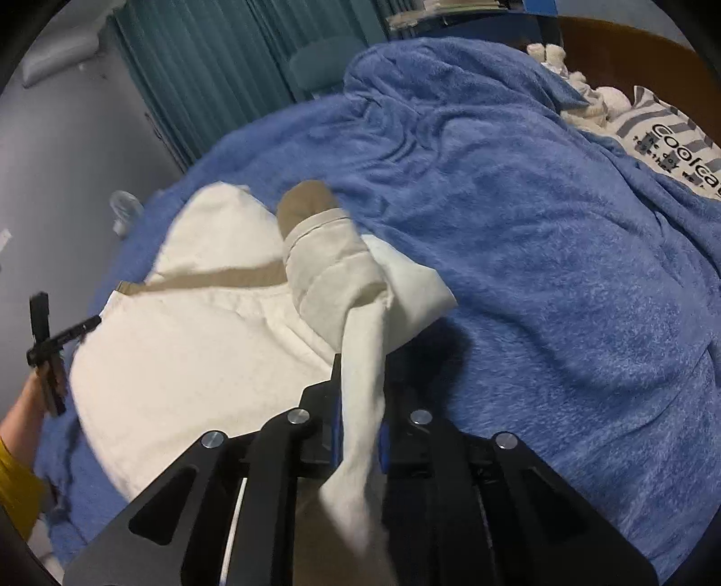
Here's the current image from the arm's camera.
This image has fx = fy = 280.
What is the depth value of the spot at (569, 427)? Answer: It's about 0.124 m away.
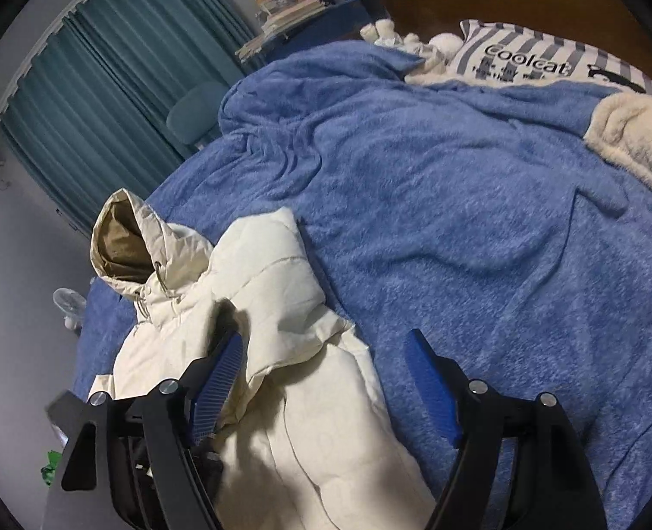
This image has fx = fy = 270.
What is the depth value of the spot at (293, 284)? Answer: It's about 0.284 m away.
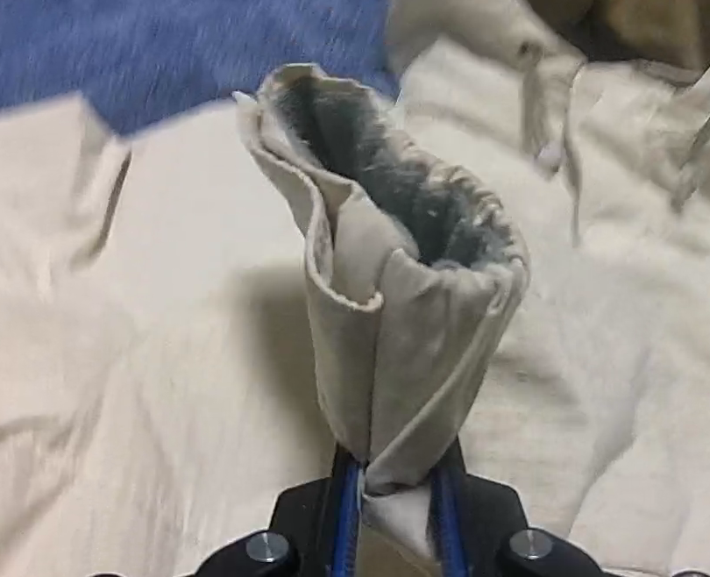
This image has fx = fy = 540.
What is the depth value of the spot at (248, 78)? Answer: It's about 0.340 m away.
